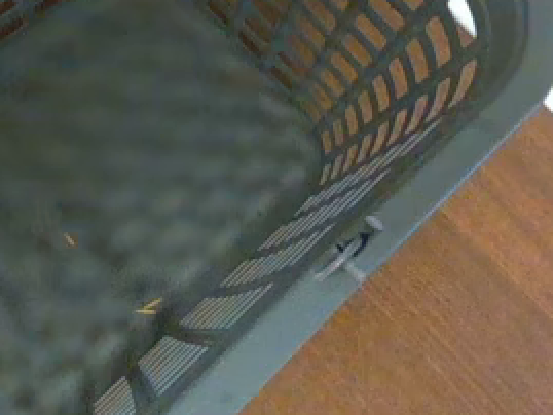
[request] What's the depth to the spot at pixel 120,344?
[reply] 45.6cm.
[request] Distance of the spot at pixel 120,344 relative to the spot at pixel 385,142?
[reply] 22.5cm.
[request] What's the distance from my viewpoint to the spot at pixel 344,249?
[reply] 23.6cm.
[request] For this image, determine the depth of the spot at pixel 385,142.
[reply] 37.7cm.
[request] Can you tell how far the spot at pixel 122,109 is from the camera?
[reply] 48.9cm.
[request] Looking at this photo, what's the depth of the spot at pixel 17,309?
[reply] 45.0cm.
